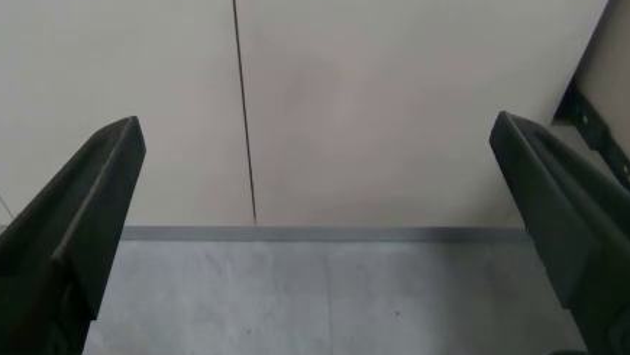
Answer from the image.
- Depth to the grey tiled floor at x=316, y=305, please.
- roughly 80.9 cm
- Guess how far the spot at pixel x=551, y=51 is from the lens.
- roughly 56.6 cm
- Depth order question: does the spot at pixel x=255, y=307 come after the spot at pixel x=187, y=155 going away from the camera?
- yes
